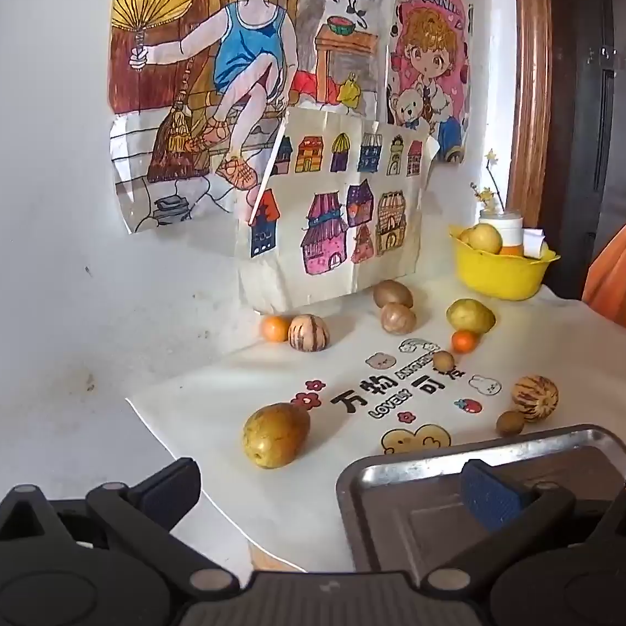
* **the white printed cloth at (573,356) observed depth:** 54 cm
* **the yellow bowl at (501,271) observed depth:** 65 cm
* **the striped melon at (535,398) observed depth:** 39 cm
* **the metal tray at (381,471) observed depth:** 33 cm
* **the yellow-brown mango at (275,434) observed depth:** 32 cm
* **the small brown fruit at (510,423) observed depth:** 38 cm
